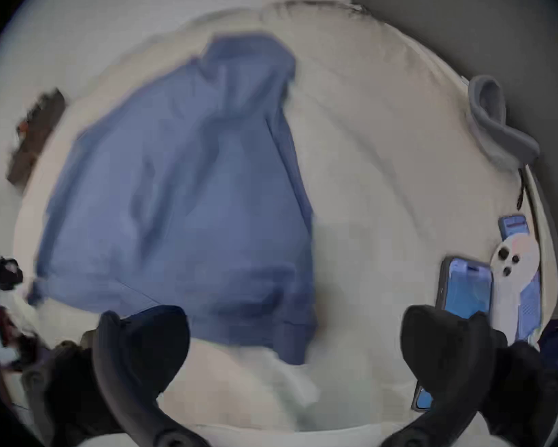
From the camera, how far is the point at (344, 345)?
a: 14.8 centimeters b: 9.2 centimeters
a

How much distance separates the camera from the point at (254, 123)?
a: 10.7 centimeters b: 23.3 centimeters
b

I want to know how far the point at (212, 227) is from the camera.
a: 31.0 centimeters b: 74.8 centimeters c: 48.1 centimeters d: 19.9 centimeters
d

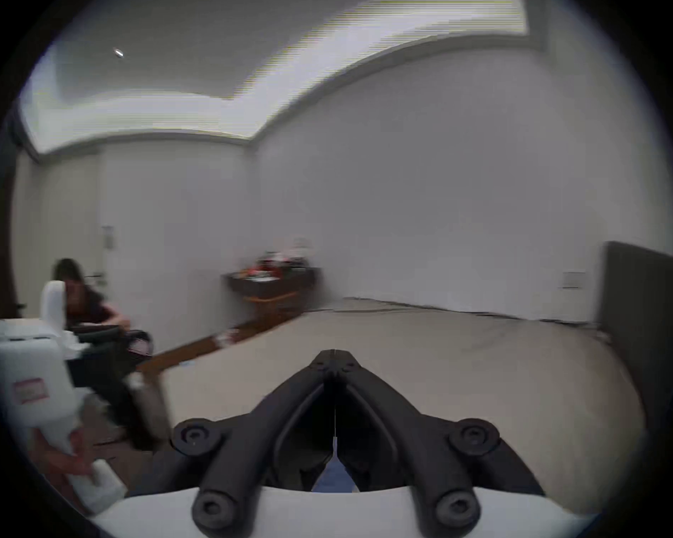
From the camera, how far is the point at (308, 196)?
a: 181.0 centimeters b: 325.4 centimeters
a

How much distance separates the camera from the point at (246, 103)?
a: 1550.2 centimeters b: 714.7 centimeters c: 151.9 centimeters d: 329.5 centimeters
c

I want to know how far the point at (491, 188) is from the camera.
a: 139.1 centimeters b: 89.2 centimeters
b

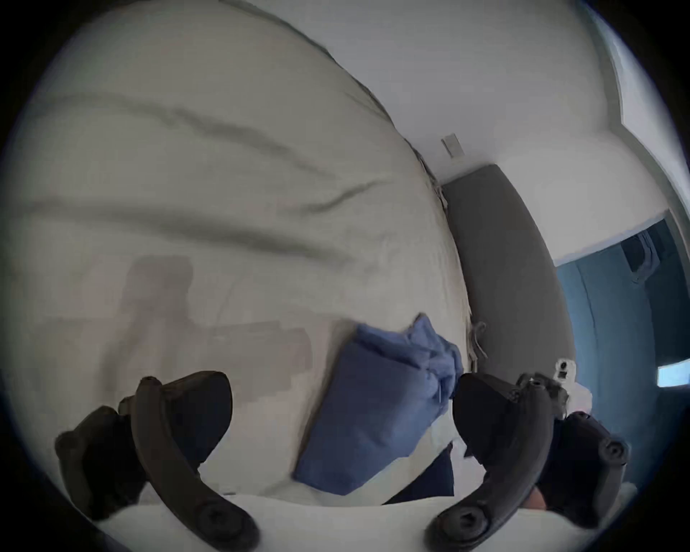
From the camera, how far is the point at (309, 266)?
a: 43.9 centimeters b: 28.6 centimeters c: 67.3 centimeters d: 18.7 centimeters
d

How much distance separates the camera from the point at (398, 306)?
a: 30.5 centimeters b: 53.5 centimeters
a

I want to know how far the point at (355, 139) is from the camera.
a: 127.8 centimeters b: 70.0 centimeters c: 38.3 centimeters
c

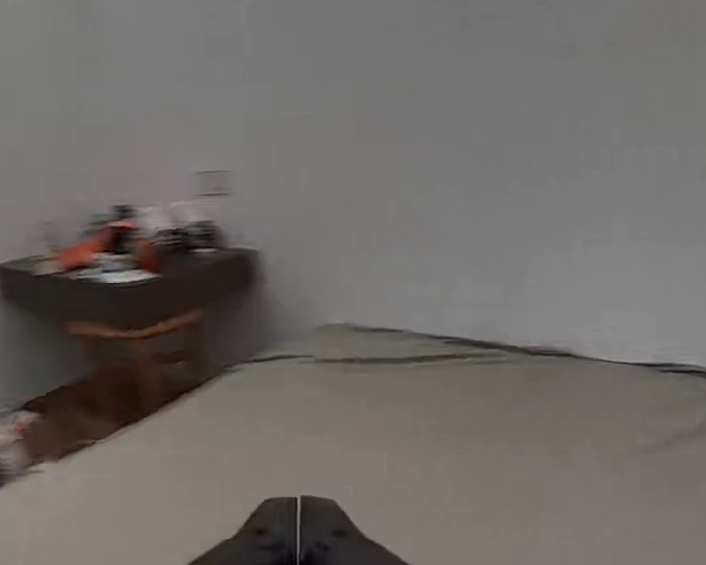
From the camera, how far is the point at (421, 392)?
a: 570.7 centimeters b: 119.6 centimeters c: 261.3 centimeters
b

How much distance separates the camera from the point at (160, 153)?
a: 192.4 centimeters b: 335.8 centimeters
a

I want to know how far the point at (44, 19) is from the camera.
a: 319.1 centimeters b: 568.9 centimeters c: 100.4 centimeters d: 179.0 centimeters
d

